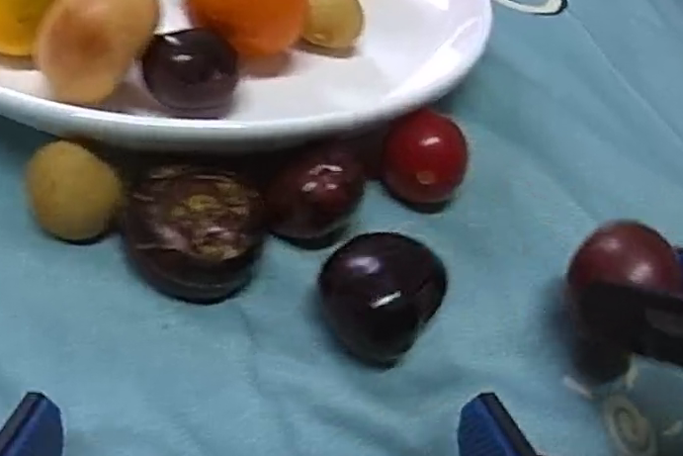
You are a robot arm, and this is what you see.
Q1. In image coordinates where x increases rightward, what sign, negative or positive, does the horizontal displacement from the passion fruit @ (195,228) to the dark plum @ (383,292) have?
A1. Positive

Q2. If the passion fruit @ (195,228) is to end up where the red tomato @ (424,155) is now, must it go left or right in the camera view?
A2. Right

